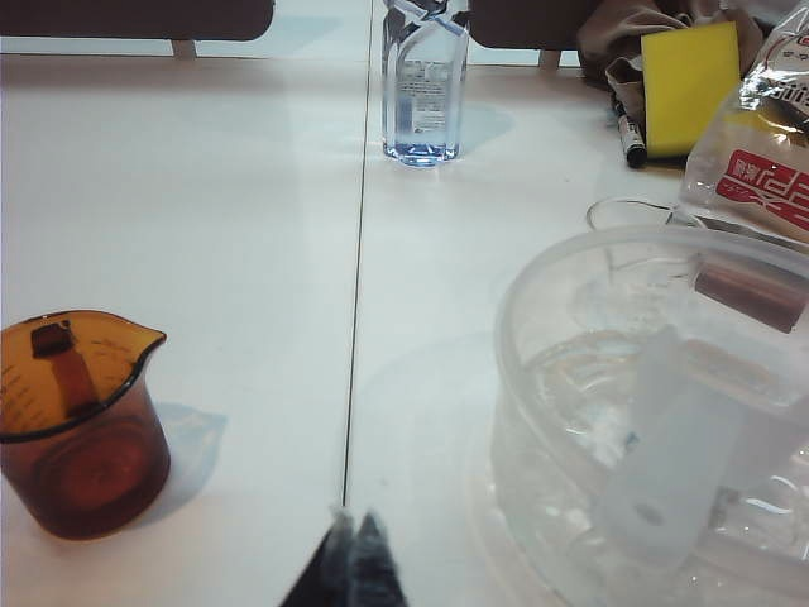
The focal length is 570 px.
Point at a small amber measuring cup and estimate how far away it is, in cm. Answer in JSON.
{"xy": [77, 423], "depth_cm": 16.9}
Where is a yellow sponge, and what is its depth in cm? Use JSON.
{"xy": [689, 84], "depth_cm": 44.8}
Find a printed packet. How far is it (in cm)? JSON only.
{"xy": [771, 139], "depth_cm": 33.2}
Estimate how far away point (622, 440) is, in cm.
23.2
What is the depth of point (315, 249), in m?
0.354
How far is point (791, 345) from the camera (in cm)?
25.7
